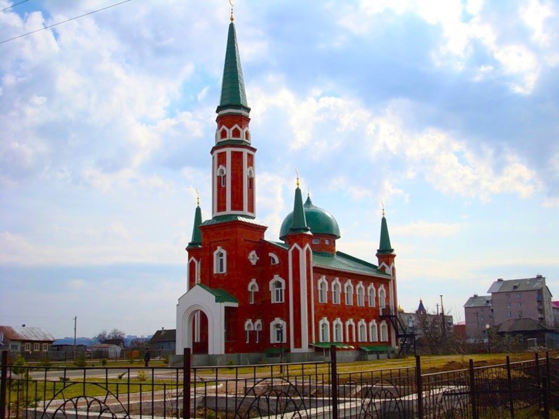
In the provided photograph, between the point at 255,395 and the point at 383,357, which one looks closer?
the point at 255,395

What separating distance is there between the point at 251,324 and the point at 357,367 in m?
10.7

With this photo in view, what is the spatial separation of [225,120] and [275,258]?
10439 mm

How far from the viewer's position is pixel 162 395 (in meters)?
16.5

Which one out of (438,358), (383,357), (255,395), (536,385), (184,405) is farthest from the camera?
(383,357)

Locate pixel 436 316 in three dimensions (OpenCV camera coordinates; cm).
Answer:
(1923, 1315, 7281)

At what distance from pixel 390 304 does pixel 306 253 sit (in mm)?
14339

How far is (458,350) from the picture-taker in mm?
48531

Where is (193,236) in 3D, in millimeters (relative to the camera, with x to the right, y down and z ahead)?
(-6955, 2193, 48000)

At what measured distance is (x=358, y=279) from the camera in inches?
1843

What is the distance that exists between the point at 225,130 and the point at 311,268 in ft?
37.5

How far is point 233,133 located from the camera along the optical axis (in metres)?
42.0

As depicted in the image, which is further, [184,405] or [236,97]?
[236,97]

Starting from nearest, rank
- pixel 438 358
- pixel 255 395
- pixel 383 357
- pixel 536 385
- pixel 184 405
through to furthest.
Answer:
pixel 184 405, pixel 255 395, pixel 536 385, pixel 438 358, pixel 383 357

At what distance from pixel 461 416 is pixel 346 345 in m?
31.4

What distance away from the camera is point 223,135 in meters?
42.2

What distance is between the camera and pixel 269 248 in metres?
40.9

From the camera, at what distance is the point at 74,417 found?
1180 cm

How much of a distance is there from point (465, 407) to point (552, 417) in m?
4.08

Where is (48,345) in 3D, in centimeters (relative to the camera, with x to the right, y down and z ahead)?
(-2985, 1766, 7700)

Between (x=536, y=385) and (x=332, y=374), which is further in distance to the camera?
(x=536, y=385)

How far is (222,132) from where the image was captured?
4222 centimetres

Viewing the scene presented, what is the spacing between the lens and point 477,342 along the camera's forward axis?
206 ft
